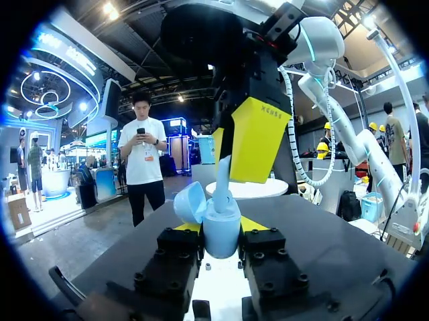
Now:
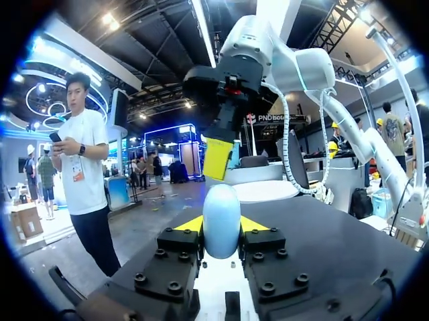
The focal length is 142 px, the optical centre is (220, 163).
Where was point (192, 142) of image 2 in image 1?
[182, 135]
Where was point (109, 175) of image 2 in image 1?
[97, 166]
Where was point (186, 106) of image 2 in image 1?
[179, 100]
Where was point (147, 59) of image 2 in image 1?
[143, 51]
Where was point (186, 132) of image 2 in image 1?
[176, 125]
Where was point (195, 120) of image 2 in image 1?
[186, 113]
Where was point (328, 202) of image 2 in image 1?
[316, 202]
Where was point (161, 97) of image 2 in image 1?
[155, 89]
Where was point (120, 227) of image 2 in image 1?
[106, 220]
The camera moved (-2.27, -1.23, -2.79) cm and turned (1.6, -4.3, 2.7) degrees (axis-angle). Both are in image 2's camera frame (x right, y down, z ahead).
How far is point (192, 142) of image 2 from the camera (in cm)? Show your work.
In image 1: (182, 135)
Lens distortion: small
Without the rotation = (182, 135) rotated by (-1.6, 4.3, -2.7) degrees = (192, 141)
Disparity in y = 141 - 142 = -1 px, too small to triangulate
Estimated depth ≈ 561.3 cm
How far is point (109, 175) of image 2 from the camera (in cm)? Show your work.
In image 1: (97, 166)
Lens distortion: too large to triangulate
Estimated depth ≈ 230.6 cm
